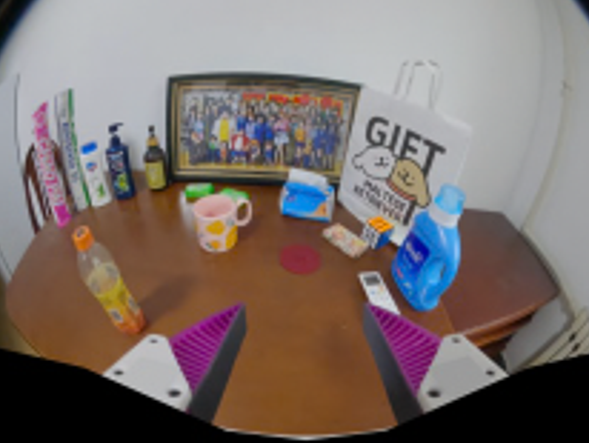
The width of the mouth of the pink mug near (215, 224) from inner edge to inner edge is 8.9 cm.
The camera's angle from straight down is 54 degrees.
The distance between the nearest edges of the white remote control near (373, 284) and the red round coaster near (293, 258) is 8.9 cm.
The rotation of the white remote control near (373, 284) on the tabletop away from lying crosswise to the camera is 81 degrees.
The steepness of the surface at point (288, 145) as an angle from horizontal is 80 degrees.
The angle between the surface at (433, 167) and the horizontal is 90 degrees.
